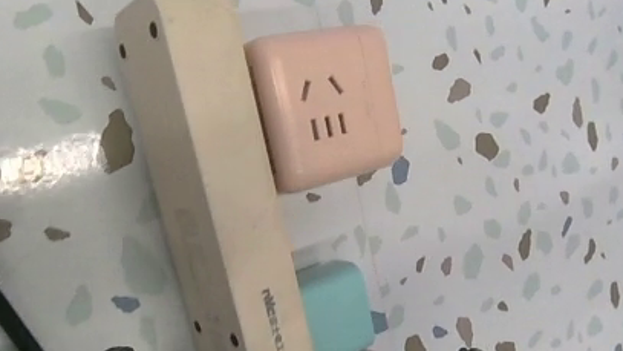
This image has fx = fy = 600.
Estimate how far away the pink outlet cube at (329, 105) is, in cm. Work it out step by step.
Actual size ≈ 5.5 cm
Edge pixels: (312, 30), (345, 177)
Size in pixels = √((345 − 312)² + (177 − 30)²) = 151 px
Distance from the camera = focal length × actual size ÷ size in pixels = 600 × 5.5 ÷ 151 = 21.9 cm
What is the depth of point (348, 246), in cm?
30.2
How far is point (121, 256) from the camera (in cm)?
23.7
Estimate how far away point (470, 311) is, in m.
0.355
